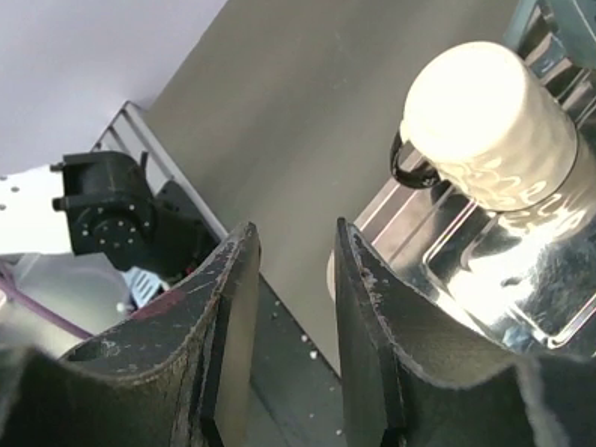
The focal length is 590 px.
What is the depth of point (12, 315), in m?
0.788
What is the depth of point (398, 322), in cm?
8.6
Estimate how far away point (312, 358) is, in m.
0.455
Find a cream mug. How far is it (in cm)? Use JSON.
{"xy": [489, 131], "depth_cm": 34.0}
